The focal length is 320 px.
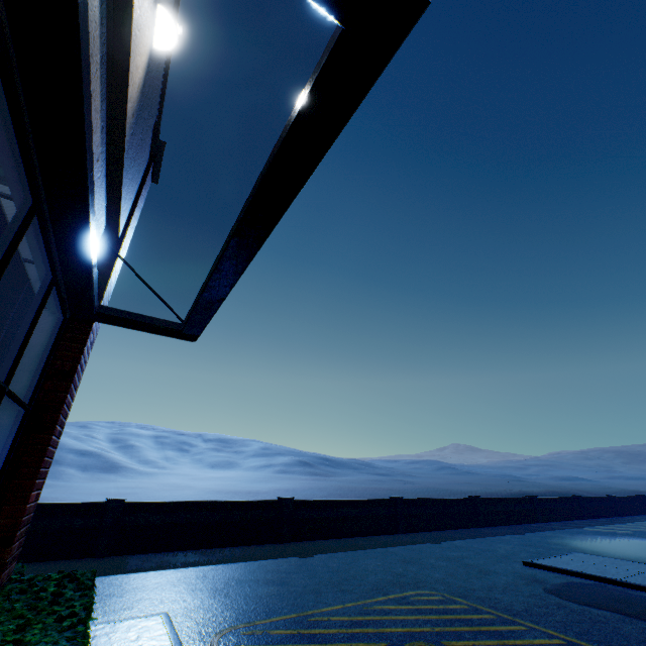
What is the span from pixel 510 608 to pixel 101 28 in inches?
400

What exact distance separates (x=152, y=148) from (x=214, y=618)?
8.12 meters

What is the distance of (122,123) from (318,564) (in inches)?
434

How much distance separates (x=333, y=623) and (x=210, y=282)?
6184mm

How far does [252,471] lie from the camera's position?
47.0 metres

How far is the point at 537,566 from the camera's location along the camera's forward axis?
9.48 metres

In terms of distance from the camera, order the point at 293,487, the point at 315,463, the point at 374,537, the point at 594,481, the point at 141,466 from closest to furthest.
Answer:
the point at 374,537
the point at 293,487
the point at 141,466
the point at 315,463
the point at 594,481

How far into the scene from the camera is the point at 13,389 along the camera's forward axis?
138 inches

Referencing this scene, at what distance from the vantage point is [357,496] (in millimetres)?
27312

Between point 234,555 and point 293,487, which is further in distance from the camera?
point 293,487

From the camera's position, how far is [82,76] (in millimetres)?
1594

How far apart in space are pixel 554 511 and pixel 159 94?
97.6 ft

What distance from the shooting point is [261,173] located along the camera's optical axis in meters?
2.17

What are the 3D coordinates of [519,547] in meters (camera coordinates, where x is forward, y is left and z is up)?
(12.55, -7.63, -8.72)

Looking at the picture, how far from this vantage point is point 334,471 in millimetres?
50688

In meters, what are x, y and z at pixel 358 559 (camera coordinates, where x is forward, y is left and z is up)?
(10.04, -1.11, -7.36)

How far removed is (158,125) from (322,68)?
471 cm

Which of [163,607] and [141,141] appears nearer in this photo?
[141,141]

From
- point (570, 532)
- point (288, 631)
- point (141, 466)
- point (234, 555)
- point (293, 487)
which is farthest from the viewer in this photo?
point (141, 466)

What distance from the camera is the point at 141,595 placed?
666cm

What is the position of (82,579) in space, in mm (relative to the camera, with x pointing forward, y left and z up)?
(3416, 2546, -2717)

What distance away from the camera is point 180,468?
4628 cm
